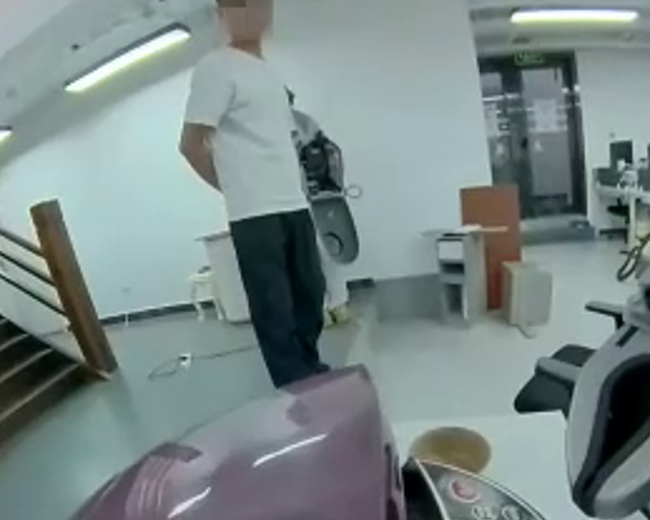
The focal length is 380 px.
the surface at (207, 287) depth (from camera):
3.16 metres
the surface at (430, 182) depth value:
2.98 metres
line length the surface at (79, 149) to the surface at (53, 232):
1.65 metres
more distant of the surface at (360, 162) / the surface at (53, 232):
The surface at (360, 162)
